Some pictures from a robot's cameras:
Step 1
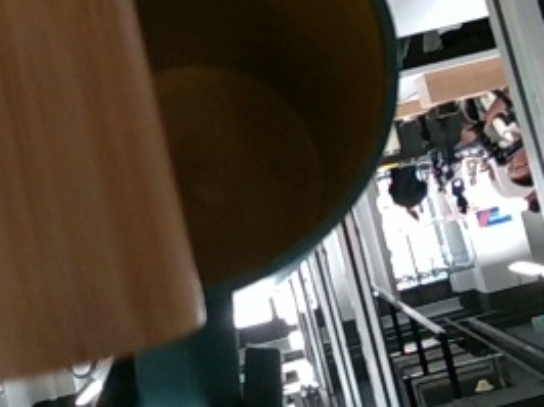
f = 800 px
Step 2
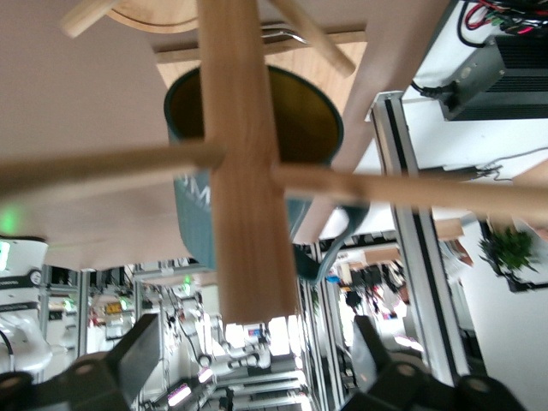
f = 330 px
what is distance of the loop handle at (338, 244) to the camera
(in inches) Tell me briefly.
7.3 inches, roughly.
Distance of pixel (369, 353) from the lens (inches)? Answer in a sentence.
I'd estimate 4.7 inches.
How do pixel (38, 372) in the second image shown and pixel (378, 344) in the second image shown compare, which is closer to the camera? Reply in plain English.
Pixel (378, 344) in the second image shown, by the look of it.
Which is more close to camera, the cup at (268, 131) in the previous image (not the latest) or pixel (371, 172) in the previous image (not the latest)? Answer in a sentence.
Pixel (371, 172) in the previous image (not the latest) sits closer.
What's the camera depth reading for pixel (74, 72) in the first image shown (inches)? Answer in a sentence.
It's roughly 2.9 inches from the lens.
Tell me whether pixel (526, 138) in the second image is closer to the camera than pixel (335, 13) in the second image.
no
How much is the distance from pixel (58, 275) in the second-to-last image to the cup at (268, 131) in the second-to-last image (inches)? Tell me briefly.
Roughly 3.8 inches in a straight line.
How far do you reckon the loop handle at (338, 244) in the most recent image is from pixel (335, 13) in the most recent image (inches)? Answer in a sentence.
It comes to 11.0 inches.
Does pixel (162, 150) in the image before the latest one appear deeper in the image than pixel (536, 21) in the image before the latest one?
no
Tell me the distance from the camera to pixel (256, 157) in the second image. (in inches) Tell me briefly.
Around 4.0 inches.
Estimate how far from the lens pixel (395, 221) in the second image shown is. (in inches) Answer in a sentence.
Its depth is about 19.0 inches.
